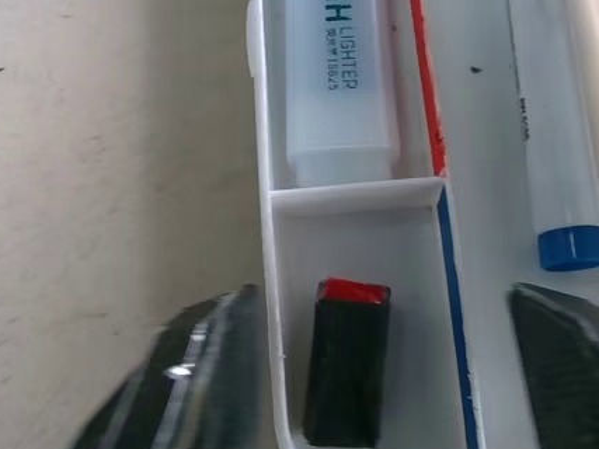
The red marker — how long is it? Roughly is fine. Answer: 3 centimeters
camera to the blue-capped highlighter distance pls
Roughly is fine. Answer: 12 centimeters
How far does the camera sit from the blue cap? Roughly is fine. Answer: 11 centimeters
What's the range from the camera to the red marker? Roughly is fine. Answer: 11 centimeters
Checking: how far is the blue cap from the red marker? Roughly is fine. Answer: 5 centimeters
